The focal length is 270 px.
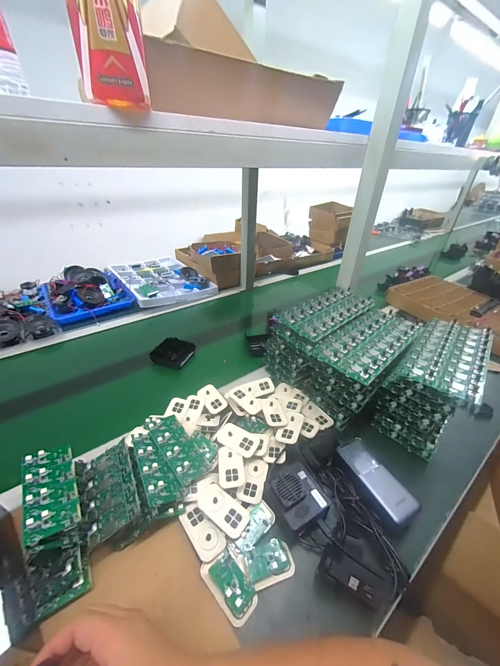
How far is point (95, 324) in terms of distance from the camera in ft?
2.731

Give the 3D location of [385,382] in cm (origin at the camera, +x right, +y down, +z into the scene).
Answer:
(25.0, 9.2, 48.8)

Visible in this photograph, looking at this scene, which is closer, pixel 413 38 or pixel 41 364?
pixel 413 38

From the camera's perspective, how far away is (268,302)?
119.7cm

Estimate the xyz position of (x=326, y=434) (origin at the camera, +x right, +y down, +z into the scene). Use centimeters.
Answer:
(14.6, 19.3, 50.6)

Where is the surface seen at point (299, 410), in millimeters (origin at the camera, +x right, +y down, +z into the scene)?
(105, 161, 555)

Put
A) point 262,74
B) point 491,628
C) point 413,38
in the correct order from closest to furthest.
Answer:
1. point 262,74
2. point 413,38
3. point 491,628

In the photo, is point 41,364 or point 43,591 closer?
point 43,591

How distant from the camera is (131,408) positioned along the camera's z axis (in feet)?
2.218

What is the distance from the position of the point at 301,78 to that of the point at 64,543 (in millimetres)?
740

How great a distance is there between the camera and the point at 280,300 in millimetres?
1214

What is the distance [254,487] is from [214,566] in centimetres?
11.2

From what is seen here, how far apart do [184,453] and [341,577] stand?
26.4 cm

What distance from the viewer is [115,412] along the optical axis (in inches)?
25.83

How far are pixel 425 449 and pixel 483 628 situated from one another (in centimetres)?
67.6

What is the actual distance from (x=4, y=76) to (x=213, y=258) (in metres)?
0.743

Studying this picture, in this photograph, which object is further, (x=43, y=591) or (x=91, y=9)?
(x=43, y=591)

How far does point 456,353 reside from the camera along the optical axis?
484 millimetres

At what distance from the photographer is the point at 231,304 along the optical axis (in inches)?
43.03

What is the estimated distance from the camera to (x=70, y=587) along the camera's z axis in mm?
321

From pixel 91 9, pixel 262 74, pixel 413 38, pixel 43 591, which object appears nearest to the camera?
pixel 91 9

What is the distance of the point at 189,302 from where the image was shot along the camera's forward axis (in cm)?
99.2

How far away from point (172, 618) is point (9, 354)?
759mm
